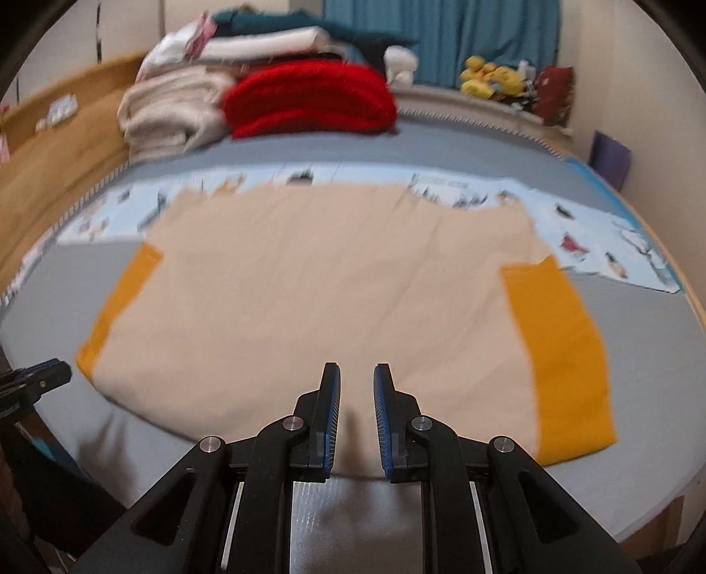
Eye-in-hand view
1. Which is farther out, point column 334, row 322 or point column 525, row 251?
point column 525, row 251
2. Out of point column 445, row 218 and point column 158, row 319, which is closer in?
point column 158, row 319
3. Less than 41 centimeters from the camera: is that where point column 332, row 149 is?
no
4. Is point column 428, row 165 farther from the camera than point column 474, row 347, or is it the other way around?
point column 428, row 165
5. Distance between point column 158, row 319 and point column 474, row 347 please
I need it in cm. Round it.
36 centimeters
